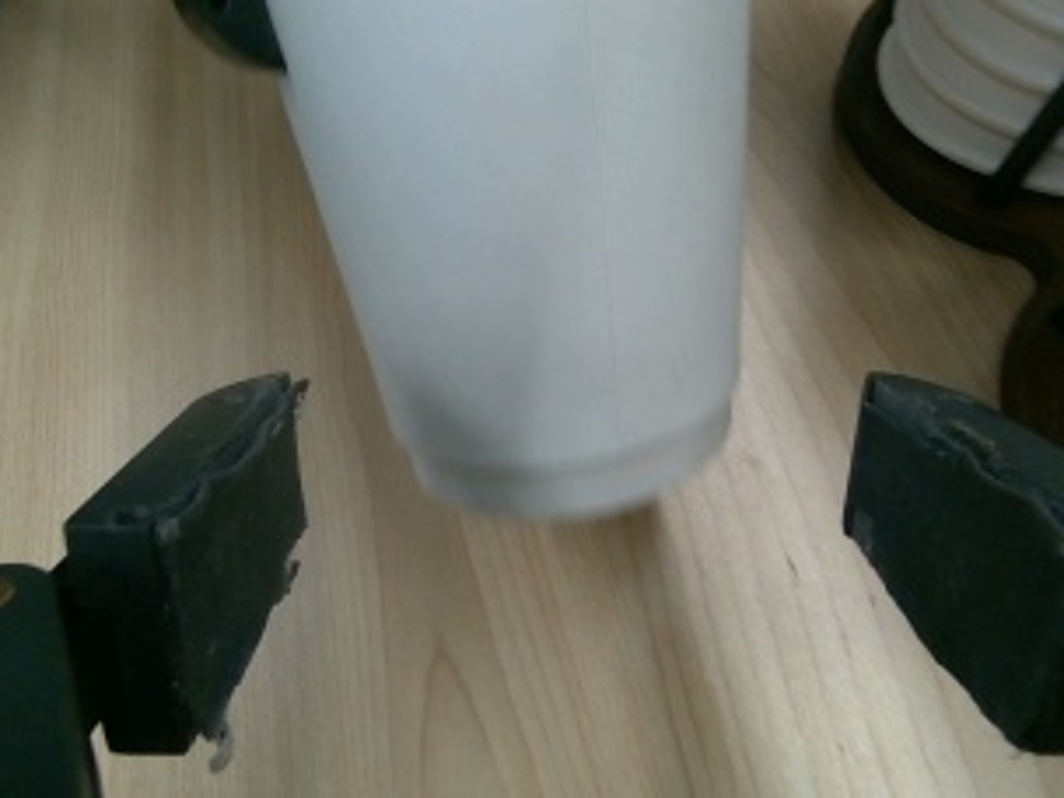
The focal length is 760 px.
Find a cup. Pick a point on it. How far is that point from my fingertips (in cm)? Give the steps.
Where the fingertips would meet: pixel (573, 421), depth ~ 11.2 cm
Cup: pixel (516, 89), depth ~ 9.2 cm
Ahead = object depth - fingertip depth = 9.2 - 11.2 = -2.0 cm
Right of the fingertips ~ -0.8 cm
Down from the fingertips ~ -4.1 cm
Distance = sqrt(ahead**2 + right**2 + down**2) = sqrt((-2.0)**2 + (-0.8)**2 + (-4.1)**2) = 4.6 cm
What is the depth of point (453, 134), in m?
0.096
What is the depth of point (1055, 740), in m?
0.069
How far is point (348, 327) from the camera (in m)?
0.208
